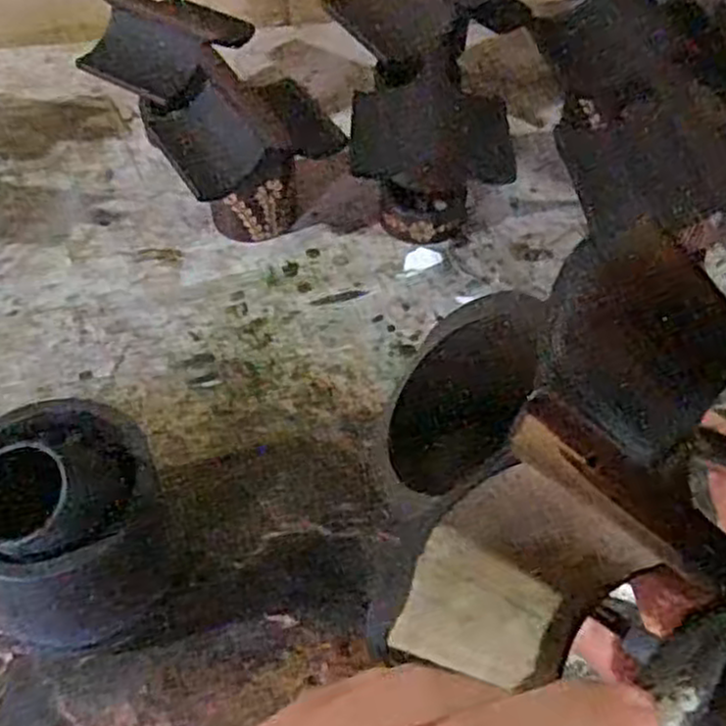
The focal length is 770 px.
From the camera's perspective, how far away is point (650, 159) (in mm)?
642

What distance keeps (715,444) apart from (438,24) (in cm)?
51.2

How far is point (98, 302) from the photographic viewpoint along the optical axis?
0.59m

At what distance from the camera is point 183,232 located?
2.083ft

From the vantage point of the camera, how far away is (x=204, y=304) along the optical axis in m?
0.59

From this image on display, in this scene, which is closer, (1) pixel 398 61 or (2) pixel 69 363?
(2) pixel 69 363

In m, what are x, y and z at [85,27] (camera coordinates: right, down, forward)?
(-0.290, -0.350, 0.787)

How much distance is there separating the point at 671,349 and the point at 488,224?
16.04 inches

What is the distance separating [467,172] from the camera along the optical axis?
665mm

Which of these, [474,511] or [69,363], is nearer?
[474,511]

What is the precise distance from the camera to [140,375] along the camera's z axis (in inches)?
21.79

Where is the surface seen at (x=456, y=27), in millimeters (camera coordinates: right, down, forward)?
(80, -290, 663)

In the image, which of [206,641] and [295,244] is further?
[295,244]

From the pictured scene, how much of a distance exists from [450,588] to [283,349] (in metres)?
0.37

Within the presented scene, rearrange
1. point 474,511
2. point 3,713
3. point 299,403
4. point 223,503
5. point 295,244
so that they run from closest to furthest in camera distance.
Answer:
point 474,511
point 3,713
point 223,503
point 299,403
point 295,244

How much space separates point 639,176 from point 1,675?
0.58 meters

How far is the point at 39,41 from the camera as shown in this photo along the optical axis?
0.80m

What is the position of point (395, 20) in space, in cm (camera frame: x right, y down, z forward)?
(2.7, -29.2, 65.2)

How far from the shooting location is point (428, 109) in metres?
0.66

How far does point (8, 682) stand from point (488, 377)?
1.083 feet

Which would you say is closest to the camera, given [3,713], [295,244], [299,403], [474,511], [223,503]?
[474,511]

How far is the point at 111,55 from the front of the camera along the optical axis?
0.62 meters

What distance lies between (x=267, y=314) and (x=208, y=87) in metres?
0.18
